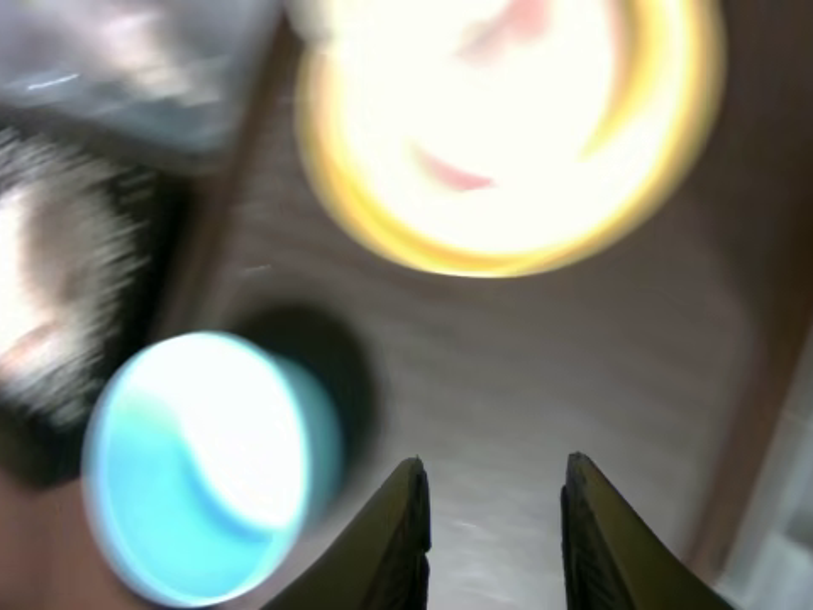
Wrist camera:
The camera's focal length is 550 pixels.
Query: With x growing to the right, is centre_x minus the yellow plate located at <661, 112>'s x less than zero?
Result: yes
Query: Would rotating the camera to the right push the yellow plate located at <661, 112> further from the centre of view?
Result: no
